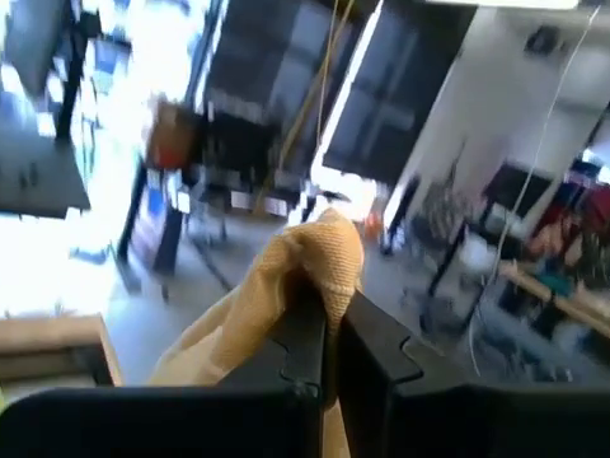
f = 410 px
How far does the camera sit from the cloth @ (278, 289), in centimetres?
Roughly 10 centimetres from the viewpoint.

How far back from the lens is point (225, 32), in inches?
Maybe 136 inches.

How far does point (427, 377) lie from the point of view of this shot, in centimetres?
That's 6 centimetres.

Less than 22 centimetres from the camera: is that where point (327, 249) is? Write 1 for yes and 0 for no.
1

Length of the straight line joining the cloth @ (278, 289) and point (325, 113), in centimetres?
Roughly 425 centimetres in a straight line.

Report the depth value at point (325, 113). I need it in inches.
Estimated at 164 inches.

